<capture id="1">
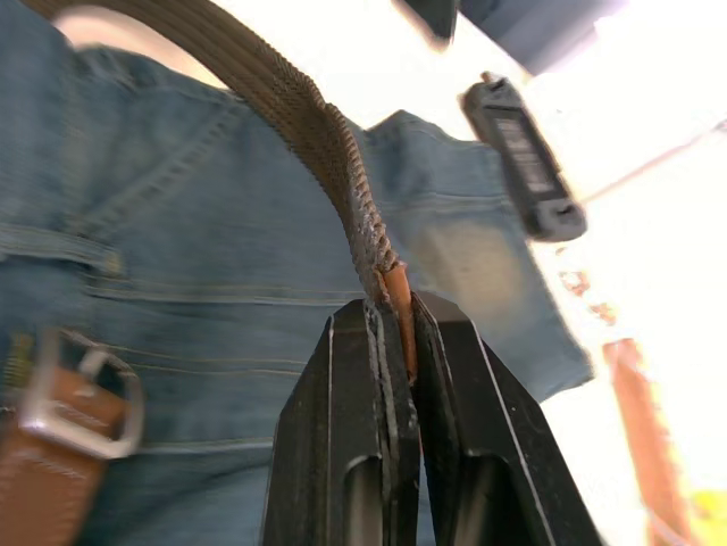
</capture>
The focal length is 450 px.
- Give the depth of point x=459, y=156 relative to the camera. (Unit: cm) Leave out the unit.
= 41.9
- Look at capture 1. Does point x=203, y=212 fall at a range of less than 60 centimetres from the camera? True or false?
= True.
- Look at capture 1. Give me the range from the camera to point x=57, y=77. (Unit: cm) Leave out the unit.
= 21.5
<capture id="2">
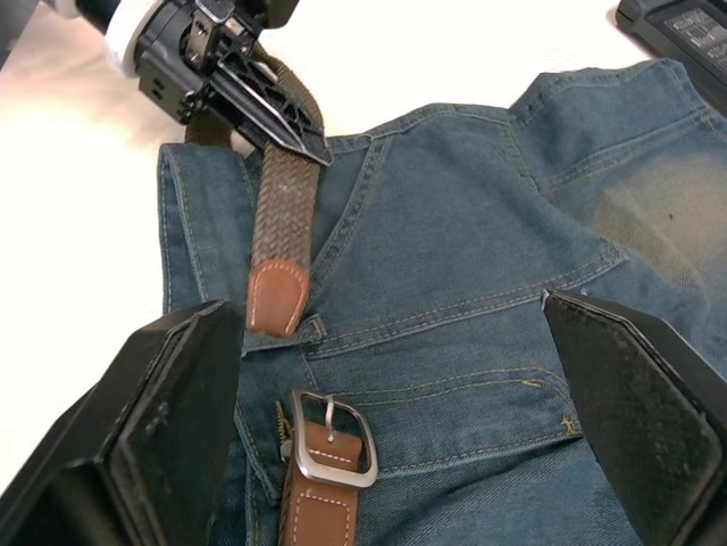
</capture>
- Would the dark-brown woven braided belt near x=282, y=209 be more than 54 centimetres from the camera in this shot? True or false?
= False.
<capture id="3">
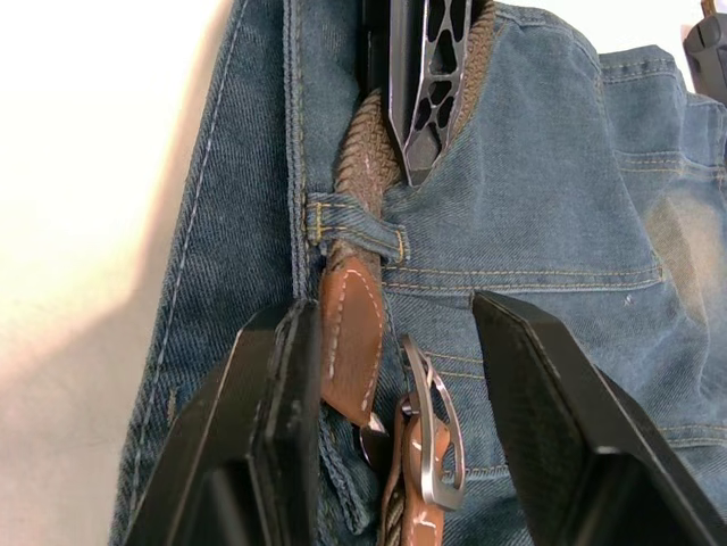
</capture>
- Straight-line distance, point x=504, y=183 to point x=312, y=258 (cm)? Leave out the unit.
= 10.5
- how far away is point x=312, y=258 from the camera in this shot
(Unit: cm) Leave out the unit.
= 10.6
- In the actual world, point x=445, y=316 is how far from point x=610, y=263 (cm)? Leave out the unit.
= 10.9
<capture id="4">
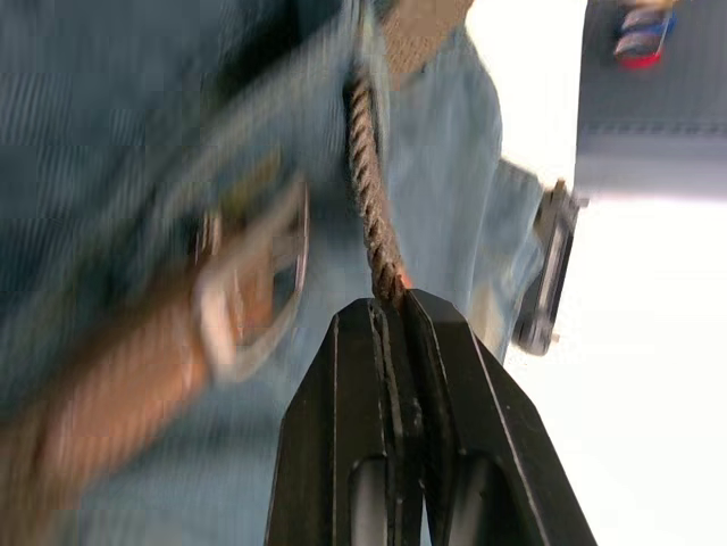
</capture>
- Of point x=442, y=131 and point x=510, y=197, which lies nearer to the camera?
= point x=442, y=131
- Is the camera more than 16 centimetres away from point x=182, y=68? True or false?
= False.
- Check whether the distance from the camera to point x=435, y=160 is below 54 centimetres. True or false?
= True.
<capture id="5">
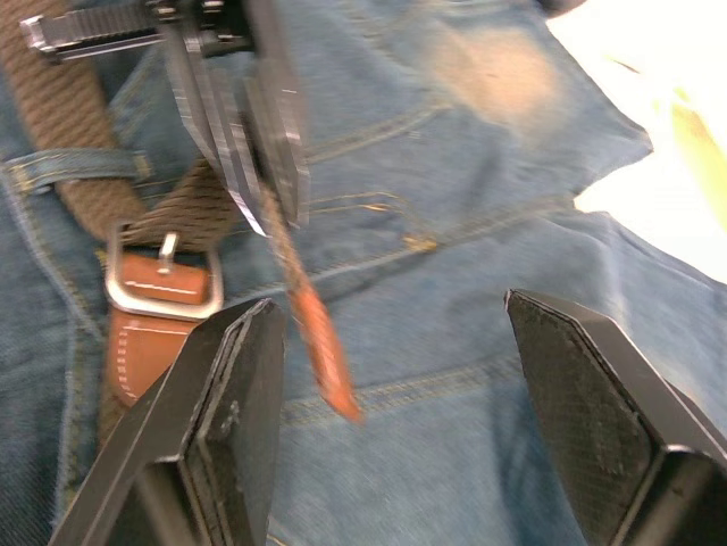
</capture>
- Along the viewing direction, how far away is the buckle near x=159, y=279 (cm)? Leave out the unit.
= 14.9
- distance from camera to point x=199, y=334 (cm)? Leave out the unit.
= 7.4
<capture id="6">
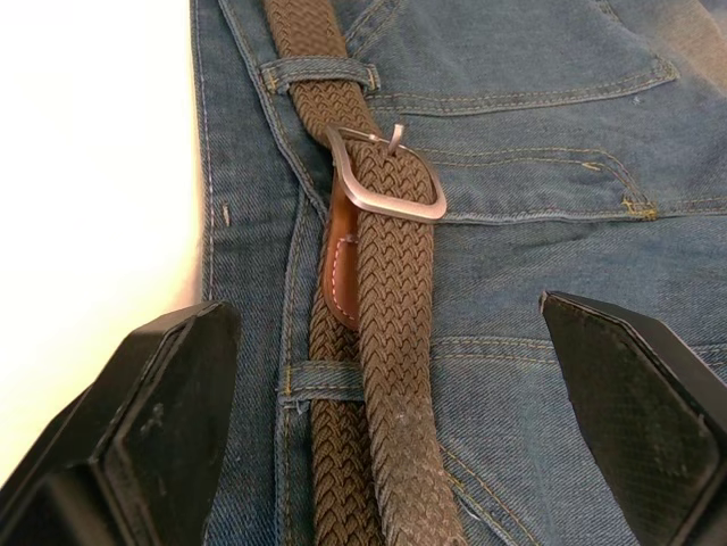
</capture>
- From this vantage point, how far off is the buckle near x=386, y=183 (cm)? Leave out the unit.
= 12.5
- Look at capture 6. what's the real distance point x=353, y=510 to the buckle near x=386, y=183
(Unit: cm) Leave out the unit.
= 8.4
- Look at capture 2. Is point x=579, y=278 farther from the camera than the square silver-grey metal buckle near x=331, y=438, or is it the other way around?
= point x=579, y=278
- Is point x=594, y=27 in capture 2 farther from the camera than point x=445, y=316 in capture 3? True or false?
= True.
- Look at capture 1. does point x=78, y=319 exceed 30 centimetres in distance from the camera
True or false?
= False.
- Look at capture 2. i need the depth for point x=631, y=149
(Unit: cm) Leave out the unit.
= 34.0
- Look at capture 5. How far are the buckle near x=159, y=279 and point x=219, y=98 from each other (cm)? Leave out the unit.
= 6.3
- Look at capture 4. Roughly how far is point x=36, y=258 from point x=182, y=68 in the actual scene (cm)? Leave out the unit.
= 5.4
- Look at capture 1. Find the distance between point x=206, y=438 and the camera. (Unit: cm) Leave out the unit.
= 19.2
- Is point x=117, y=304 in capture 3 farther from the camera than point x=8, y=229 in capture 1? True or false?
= False.
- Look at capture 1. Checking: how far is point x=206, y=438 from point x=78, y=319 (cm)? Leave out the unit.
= 7.4
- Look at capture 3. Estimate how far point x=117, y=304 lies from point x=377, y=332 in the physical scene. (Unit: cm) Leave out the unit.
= 6.8
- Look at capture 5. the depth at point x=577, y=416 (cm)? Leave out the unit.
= 7.5
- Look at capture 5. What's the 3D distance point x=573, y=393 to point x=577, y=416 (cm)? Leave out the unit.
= 0.4
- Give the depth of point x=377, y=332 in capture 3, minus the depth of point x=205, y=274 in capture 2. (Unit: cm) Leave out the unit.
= -12.9
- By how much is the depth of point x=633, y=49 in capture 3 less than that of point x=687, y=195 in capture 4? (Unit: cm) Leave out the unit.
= 53.6
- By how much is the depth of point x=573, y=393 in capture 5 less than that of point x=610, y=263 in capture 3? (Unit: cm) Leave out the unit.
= 12.8
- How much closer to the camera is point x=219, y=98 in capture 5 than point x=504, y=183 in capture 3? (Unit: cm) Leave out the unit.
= 5.1
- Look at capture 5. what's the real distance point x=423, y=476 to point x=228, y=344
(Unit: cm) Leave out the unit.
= 14.1
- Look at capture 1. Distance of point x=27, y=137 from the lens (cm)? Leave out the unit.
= 19.7
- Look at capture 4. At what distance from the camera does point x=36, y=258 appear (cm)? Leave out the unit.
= 9.0
